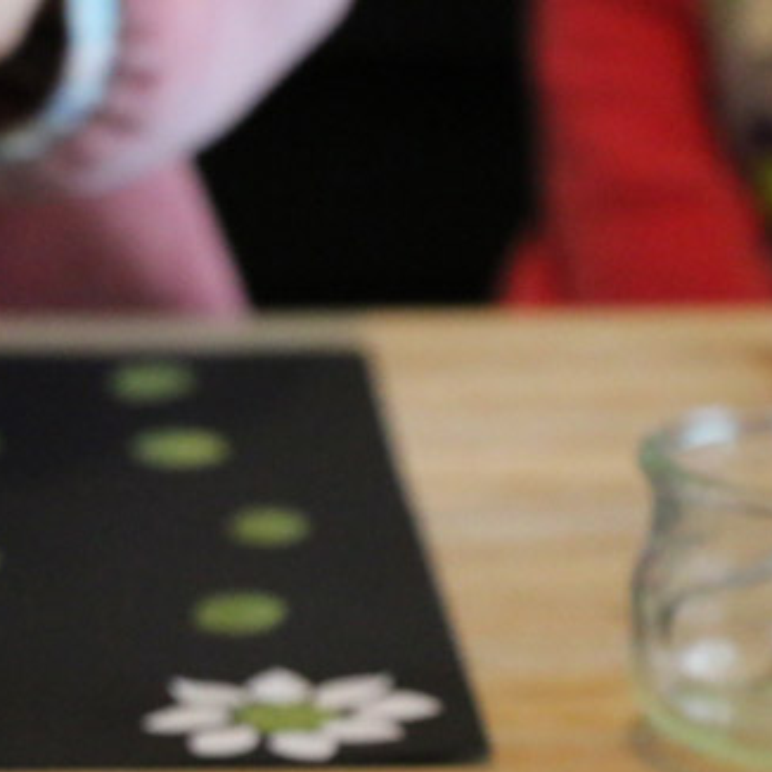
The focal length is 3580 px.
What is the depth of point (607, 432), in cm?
98.2
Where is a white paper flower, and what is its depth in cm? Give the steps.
Position in the image: (290, 713)
Edge pixels: (143, 723), (441, 709)
Apparent span = √((441 - 143)² + (723 - 709)²) = 298 px
Actual span ≈ 6.9 cm
Depth = focal length × actual span / apparent span = 3580 × 6.9 / 298 = 82.9 cm
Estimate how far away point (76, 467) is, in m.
0.958
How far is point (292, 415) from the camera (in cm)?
99.0
